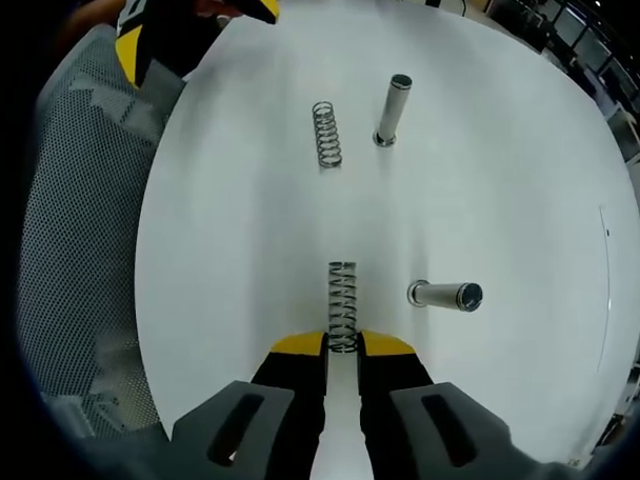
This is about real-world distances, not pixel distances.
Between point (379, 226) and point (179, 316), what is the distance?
0.150 m

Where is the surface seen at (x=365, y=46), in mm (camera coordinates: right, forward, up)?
(47, 175, 215)

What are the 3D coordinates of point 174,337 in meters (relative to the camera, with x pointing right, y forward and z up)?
(-0.107, 0.126, -0.071)

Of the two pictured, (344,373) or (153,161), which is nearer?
(344,373)

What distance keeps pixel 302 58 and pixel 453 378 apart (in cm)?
30.7

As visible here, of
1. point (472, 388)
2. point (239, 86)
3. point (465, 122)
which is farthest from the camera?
point (239, 86)

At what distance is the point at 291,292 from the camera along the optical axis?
5.05 inches

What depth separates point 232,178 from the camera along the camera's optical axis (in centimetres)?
14.7

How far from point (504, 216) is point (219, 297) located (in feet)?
0.701

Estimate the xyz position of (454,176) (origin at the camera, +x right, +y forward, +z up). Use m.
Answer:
(0.097, 0.137, 0.047)

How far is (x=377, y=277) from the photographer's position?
0.126 meters

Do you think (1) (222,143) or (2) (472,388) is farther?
(1) (222,143)

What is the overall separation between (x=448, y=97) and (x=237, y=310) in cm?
25.1

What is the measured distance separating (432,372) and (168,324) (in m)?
0.184

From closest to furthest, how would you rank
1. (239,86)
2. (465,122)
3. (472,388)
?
(472,388) < (465,122) < (239,86)

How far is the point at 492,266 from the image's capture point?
0.399 ft

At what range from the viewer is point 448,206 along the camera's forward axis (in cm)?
13.2

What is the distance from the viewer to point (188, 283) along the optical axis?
0.133 m

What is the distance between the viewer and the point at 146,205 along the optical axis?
0.495 feet

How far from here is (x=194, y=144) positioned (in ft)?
0.519

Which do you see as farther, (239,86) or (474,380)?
(239,86)

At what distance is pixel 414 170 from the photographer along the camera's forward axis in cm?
13.9

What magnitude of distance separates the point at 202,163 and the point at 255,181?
0.054 m
